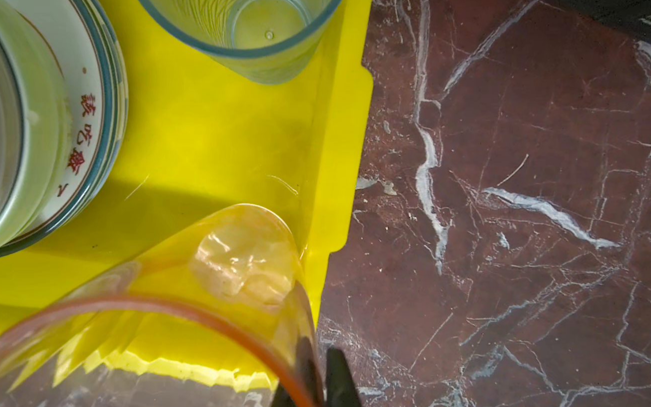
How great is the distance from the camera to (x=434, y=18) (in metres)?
0.255

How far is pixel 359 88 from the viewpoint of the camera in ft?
0.539

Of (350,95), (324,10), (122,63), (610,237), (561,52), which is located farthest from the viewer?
(610,237)

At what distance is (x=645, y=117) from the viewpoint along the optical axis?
0.285m

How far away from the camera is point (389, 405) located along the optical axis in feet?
1.023

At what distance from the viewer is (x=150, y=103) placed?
0.243m

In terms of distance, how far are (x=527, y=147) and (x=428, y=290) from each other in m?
0.137

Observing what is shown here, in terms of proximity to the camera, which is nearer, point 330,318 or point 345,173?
point 345,173

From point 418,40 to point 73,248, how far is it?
305 millimetres

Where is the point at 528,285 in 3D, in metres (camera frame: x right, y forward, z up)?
(0.173, 0.303, -0.064)

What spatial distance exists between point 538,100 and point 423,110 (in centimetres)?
9.5

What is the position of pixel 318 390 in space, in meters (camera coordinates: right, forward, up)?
(-0.002, 0.082, -0.040)

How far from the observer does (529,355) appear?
1.034ft

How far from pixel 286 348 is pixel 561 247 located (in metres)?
0.310

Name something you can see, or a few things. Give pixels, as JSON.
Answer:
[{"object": "orange tumbler", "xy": [153, 372]}]

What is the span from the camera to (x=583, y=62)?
0.272 metres

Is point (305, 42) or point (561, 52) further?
point (561, 52)

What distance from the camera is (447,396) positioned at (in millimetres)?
315
